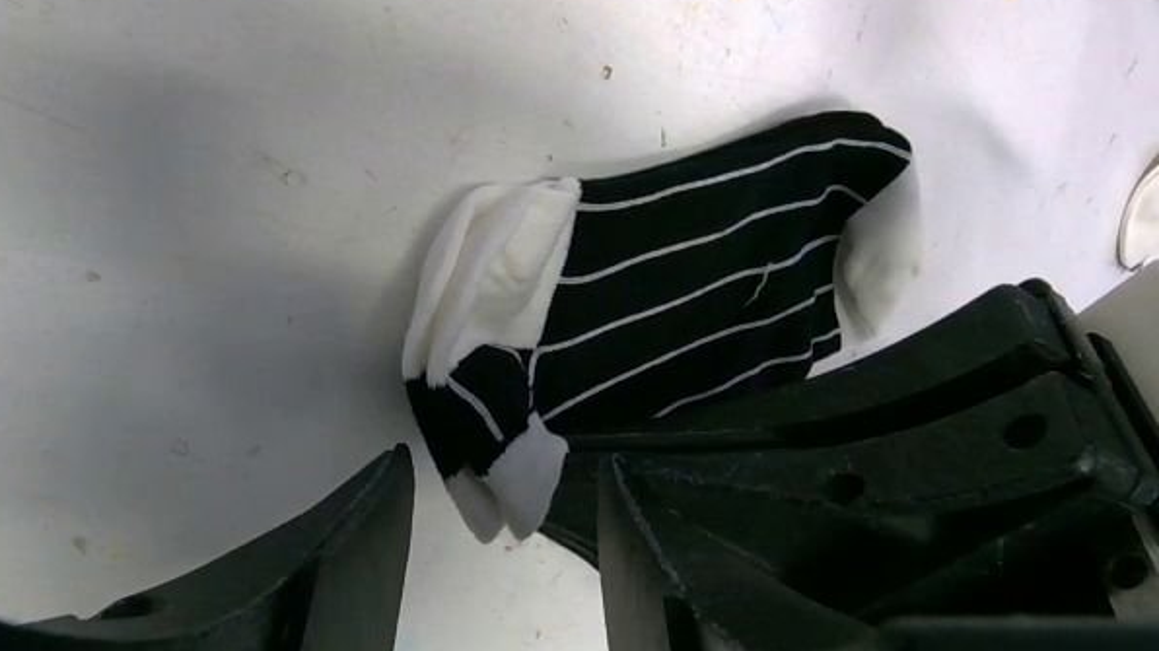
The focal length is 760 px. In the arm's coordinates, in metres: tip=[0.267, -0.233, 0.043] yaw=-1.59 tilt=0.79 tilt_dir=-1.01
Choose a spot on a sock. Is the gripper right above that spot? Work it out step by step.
Sock: at (611, 302)
Spot straight below the gripper: (481, 453)
Error right in the image ≈ 0.053 m
Error up in the image ≈ 0.015 m
Image right, in the arm's axes = (cos(yaw), sin(yaw)) = (cos(-1.59), sin(-1.59)) = (-0.019, -1.000)
Image up, in the arm's axes = (-sin(yaw), cos(yaw)) = (1.000, -0.019)
Move = error right × image right + error up × image up = 0.053 × (-0.019, -1.000) + 0.015 × (1.000, -0.019) = (0.014, -0.053) m
Goal = tip + move = (0.267, -0.233) + (0.014, -0.053) = (0.281, -0.286) m
Length of the move = √(0.014² + (-0.053)²) = 0.055 m
Lined up (within 0.02 m)? 0.055 ≥ 0.02, so no
